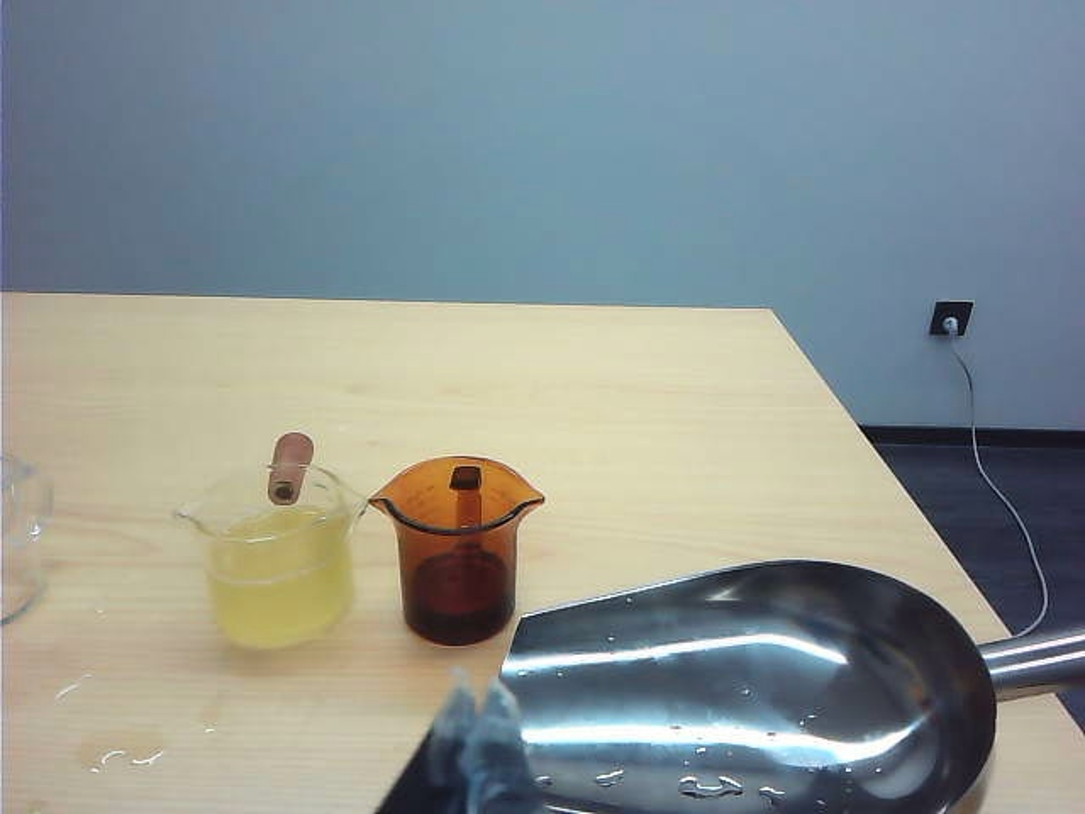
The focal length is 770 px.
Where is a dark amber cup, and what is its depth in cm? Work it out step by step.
Location: (458, 507)
Edges: (444, 459), (496, 631)
Apparent span = sqrt((496 - 444)**2 + (631 - 459)**2) = 180 px
True span ~ 7.8 cm
Distance = focal length * true span / apparent span = 770 * 7.8 / 180 = 33.4 cm
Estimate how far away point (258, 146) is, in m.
1.72
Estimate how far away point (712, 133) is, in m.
1.76
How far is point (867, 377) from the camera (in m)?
2.08
